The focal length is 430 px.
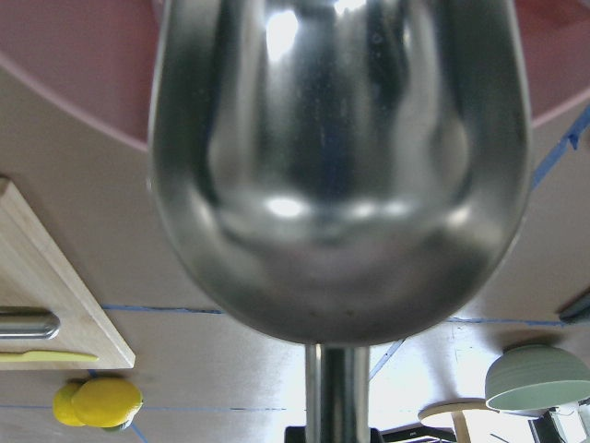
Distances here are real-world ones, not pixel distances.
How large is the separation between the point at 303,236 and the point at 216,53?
42mm

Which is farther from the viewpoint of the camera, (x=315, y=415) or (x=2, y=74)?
(x=2, y=74)

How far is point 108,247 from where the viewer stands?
0.35 meters

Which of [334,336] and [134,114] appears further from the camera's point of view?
[134,114]

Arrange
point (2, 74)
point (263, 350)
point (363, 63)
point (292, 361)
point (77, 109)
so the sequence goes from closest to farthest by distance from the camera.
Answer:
1. point (363, 63)
2. point (77, 109)
3. point (2, 74)
4. point (263, 350)
5. point (292, 361)

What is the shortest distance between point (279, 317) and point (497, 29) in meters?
0.08

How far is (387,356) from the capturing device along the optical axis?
0.57 metres

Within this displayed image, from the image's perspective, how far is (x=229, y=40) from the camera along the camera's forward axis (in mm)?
85

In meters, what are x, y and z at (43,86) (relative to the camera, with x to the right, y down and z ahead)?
(-0.068, -0.036, 0.115)

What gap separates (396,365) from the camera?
594 millimetres

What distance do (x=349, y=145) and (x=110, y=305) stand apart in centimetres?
40.9

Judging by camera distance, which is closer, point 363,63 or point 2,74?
point 363,63

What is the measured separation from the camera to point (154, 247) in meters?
0.35

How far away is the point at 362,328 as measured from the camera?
0.319 feet

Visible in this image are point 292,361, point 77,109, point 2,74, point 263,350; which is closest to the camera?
point 77,109

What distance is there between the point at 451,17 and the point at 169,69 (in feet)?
0.20

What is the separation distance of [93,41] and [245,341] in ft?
1.43

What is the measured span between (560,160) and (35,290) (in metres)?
0.42

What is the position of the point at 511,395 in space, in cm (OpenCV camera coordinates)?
(29.3, 23.9, 58.0)

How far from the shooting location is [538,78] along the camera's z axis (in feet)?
0.43

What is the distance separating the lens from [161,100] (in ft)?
0.33

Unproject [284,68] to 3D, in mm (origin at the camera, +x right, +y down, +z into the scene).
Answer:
(-2, -29, 83)

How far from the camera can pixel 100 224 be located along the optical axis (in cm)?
32.3
